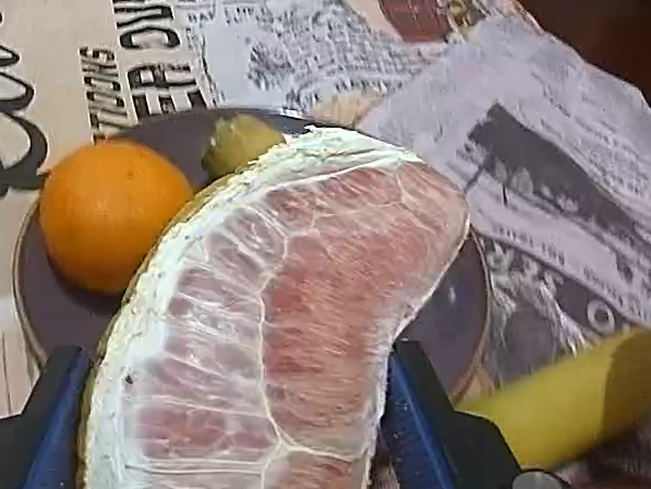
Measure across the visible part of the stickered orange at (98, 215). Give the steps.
Actual span ~ 5.9 cm
Edges: (58, 271), (147, 149)
Apparent span = sqrt((147 - 58)**2 + (271 - 149)**2) = 151 px
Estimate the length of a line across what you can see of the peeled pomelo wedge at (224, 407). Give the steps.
Actual span ~ 4.8 cm
Edges: (93, 371), (373, 448)
Apparent span = sqrt((373 - 93)**2 + (448 - 371)**2) = 290 px
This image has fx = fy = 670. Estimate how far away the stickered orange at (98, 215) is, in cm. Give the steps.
Distance from the camera = focal length * actual span / apparent span = 670 * 5.9 / 151 = 26.2 cm
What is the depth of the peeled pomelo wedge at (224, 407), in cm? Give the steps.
Distance from the camera = focal length * actual span / apparent span = 670 * 4.8 / 290 = 11.1 cm
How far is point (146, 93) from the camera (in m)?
0.400
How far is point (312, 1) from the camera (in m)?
0.487
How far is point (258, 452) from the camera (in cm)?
9.9
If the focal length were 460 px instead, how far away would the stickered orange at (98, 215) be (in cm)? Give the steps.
Distance from the camera = focal length * actual span / apparent span = 460 * 5.9 / 151 = 18.0 cm
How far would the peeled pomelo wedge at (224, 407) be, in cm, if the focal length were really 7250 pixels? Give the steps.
Distance from the camera = focal length * actual span / apparent span = 7250 * 4.8 / 290 = 120.0 cm
